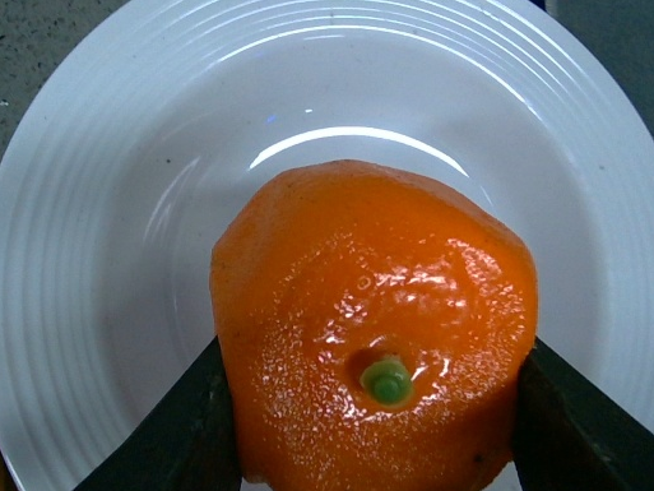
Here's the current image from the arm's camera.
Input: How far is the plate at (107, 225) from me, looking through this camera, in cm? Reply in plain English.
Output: From the viewpoint of this photo, the plate at (107, 225) is 14.8cm away.
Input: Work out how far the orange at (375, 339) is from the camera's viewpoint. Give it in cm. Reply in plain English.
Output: The camera sees the orange at (375, 339) at a depth of 7.9cm.
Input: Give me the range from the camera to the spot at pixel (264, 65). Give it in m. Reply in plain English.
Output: The estimated depth of the spot at pixel (264, 65) from the camera is 0.166m.
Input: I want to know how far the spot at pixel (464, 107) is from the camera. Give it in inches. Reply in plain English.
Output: In camera coordinates, the spot at pixel (464, 107) has a depth of 6.9in.
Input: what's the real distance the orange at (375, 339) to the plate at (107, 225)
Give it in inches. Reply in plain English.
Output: The actual distance between the orange at (375, 339) and the plate at (107, 225) is close to 4.0in.
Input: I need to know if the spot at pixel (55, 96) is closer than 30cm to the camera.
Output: Yes.
